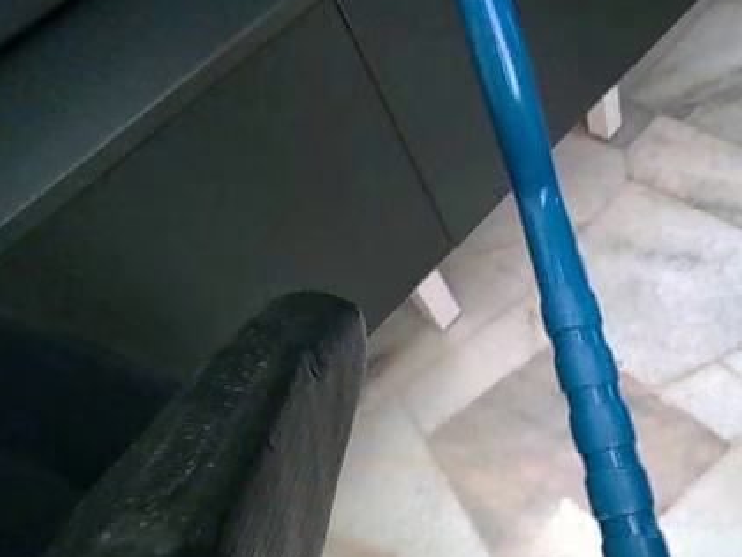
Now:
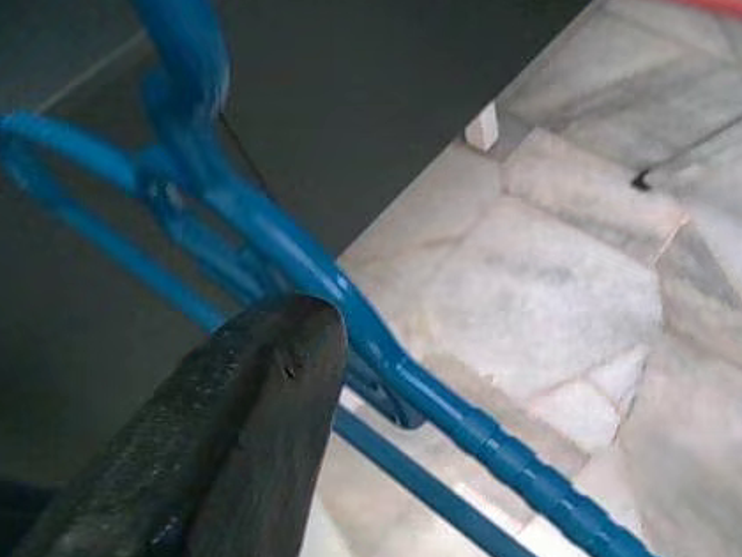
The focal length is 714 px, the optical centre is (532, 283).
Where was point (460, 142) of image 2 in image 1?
[580, 130]
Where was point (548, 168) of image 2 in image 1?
[673, 154]
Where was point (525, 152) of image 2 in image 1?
[649, 139]
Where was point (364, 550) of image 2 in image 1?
[494, 535]
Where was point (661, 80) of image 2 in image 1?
out of view
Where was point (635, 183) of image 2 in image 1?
out of view
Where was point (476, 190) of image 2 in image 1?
[599, 177]
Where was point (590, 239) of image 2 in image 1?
[721, 223]
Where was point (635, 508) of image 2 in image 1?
out of view
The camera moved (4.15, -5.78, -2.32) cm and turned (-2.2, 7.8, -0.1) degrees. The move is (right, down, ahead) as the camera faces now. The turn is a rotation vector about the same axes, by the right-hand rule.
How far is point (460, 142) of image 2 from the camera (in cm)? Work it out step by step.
Match in image 1: (580, 130)
Lens distortion: small
With the camera's turn undone = (580, 130) rotated by (2.2, -7.8, 0.1) degrees = (483, 101)
Parallax in y = 101 − 142 = -41 px
Pixels from centre = 101 − 283 = -182 px
Depth = (focal length × move down − pixels from centre × move ahead) / parallax = (714 × (-5.78) − (-182) × (-2.32)) / (-41) = (-4126.92 − 422.24) / (-41) = -4549.16 / (-41) = 111.0 cm
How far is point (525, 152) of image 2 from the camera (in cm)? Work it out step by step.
Match in image 1: (649, 139)
Lens distortion: small
With the camera's turn undone = (649, 139) rotated by (2.2, -7.8, 0.1) degrees = (552, 112)
Parallax in y = 112 − 152 = -40 px
Pixels from centre = 112 − 283 = -171 px
Depth = (focal length × move down − pixels from centre × move ahead) / parallax = (714 × (-5.78) − (-171) × (-2.32)) / (-40) = (-4126.92 − 396.72) / (-40) = -4523.64 / (-40) = 113.1 cm
